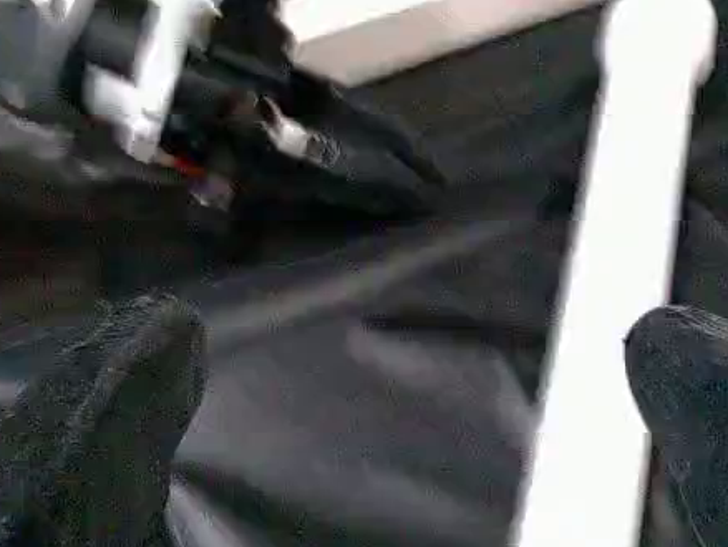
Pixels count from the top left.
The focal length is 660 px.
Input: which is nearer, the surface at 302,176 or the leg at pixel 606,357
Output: The leg at pixel 606,357.
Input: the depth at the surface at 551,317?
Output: 24.3cm.
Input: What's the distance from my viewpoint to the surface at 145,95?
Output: 24.4cm.
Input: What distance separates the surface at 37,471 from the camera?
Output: 6.4cm.
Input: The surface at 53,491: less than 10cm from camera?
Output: Yes.
